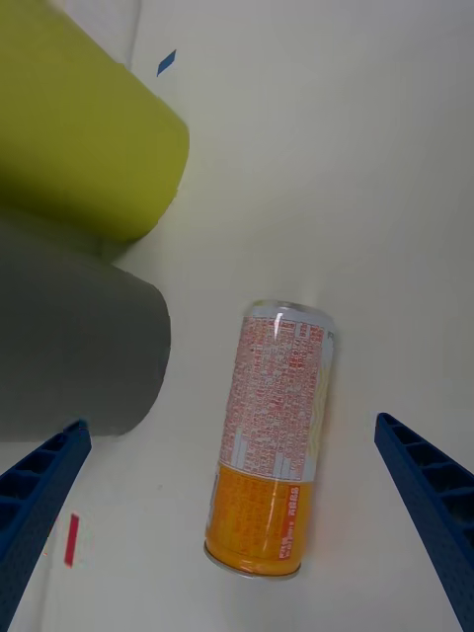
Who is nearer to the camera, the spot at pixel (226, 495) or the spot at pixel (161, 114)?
spot at pixel (226, 495)
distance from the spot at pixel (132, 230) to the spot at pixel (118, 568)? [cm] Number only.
31.9
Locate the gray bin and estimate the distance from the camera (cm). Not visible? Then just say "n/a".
(69, 341), 27.7 cm
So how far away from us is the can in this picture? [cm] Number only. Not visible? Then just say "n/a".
18.8
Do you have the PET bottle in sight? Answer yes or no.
No
